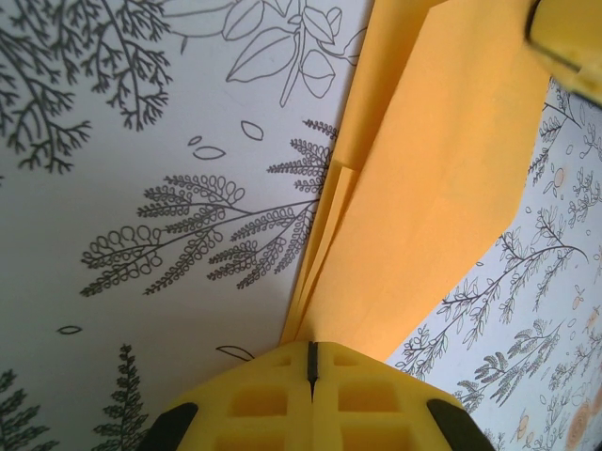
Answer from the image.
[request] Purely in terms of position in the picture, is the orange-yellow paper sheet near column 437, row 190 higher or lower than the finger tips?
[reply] Higher
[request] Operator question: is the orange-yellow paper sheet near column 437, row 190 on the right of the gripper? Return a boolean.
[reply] True
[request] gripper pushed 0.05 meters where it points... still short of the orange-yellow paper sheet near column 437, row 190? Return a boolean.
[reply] False
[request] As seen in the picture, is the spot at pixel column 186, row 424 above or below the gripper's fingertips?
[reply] Below
